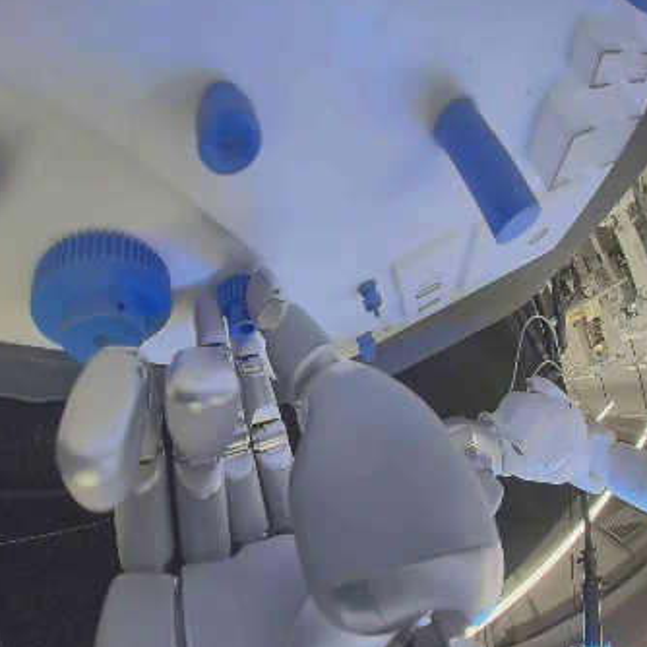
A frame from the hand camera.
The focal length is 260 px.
Tell me the distance between the camera and the spot at 297,266. (Unit: m)
about 0.145 m

Camera distance of the blue rod at 489,167? (Unit: m)
about 0.075 m

Tell me the distance between the camera and the blue gear at 103,287. (Unit: m)
about 0.078 m

Not the pixel distance, the real one: how far is the spot at 146,312 from the blue gear at 103,287? (Unit: m)
about 0.023 m

Which has the larger depth value, the spot at 312,221 or the spot at 146,312?
the spot at 312,221

